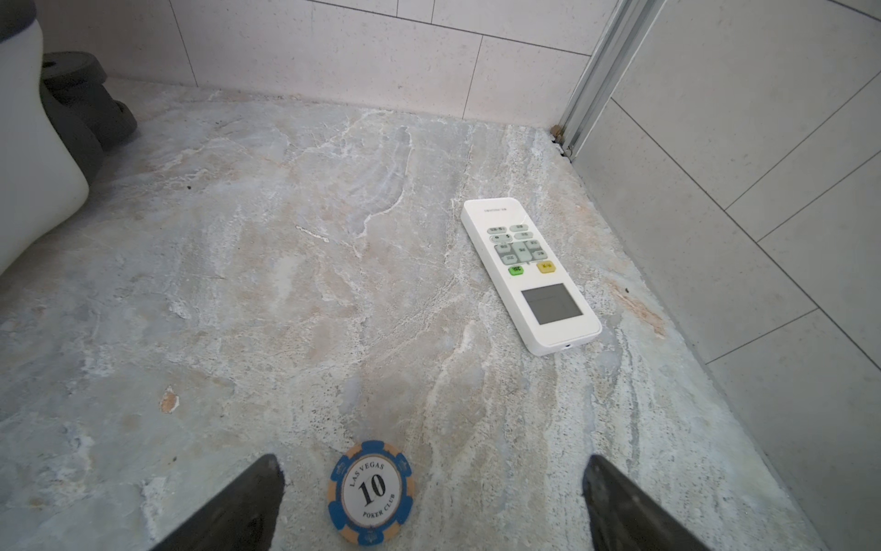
the blue poker chip in-plane fingertip correction: 24 mm left, 56 mm down
gripper tip distance to the white remote control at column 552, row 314: 151 mm
the blue poker chip approach depth from the gripper tips: 33 mm
